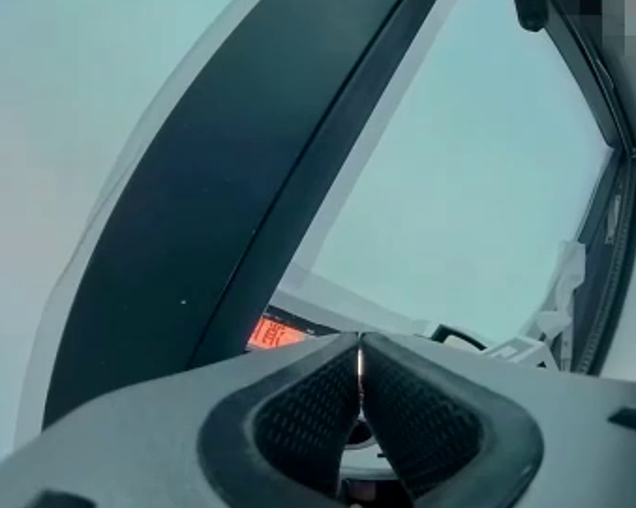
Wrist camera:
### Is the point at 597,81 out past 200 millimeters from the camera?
yep

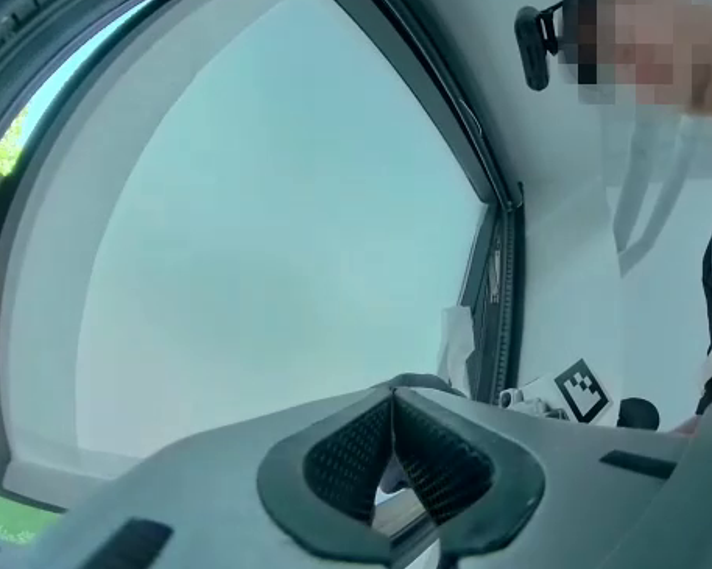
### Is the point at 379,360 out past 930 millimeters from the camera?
nope

